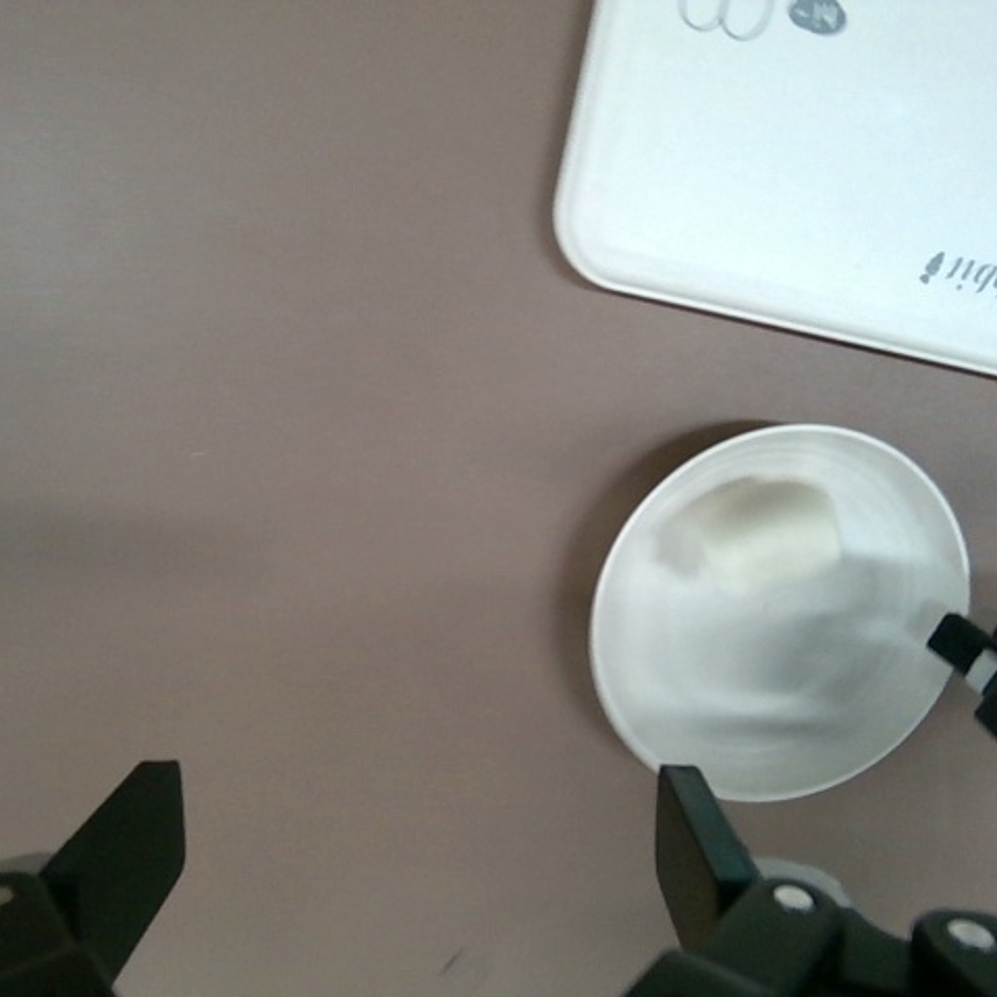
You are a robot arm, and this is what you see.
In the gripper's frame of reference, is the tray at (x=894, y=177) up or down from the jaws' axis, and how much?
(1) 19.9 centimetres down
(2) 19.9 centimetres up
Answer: (2)
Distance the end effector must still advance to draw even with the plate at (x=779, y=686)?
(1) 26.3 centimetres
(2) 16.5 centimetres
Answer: (1)
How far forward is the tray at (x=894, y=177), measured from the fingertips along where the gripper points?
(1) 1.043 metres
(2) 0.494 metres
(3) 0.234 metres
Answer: (3)
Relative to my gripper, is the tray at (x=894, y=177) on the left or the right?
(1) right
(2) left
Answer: (1)
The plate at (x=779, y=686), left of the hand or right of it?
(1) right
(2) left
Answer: (1)
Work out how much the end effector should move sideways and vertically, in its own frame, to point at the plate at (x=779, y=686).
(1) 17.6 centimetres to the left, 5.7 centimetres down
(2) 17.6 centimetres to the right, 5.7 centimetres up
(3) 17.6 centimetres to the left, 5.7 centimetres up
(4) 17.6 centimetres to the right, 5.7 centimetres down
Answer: (4)
